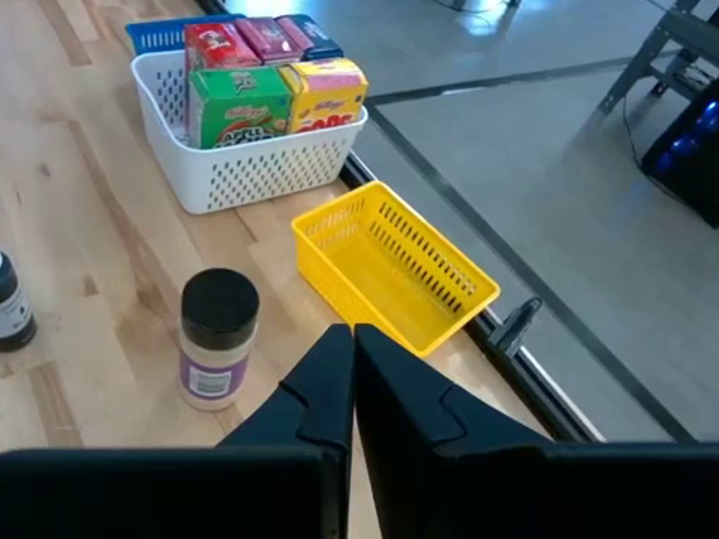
The image puts the white bin at pixel [238, 171] at a depth of 417 millimeters.
The range from the camera to the yellow bin at pixel [402, 270] is 466 millimeters.
Between the spot at pixel [595, 117] and the spot at pixel [252, 48], the nearer to the camera turns out to be the spot at pixel [252, 48].
